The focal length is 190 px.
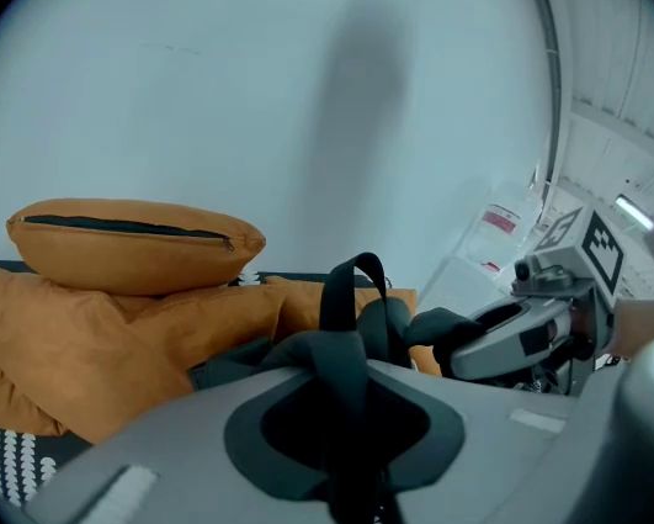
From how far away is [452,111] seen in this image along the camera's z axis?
1.373 feet

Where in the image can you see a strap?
[336,355]

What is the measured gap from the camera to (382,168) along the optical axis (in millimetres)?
438

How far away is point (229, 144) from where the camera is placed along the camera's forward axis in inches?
10.67

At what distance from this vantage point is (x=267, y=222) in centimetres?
38.2

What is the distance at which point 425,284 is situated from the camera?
3.097 ft

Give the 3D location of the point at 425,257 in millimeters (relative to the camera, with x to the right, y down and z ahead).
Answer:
(447, -26, 777)

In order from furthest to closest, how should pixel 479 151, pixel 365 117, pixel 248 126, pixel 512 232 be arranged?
pixel 512 232, pixel 479 151, pixel 365 117, pixel 248 126

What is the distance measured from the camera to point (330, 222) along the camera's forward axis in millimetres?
460

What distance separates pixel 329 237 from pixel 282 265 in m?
0.14

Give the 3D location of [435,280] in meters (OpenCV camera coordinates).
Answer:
(0.613, 0.101, 0.946)

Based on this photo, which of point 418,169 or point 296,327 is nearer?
point 296,327

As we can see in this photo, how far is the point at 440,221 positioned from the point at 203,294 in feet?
2.67

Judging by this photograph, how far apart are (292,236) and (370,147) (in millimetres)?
276

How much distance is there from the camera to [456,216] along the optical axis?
727 millimetres

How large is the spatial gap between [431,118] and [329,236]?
0.45m

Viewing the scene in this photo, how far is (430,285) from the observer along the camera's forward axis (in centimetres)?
96.6
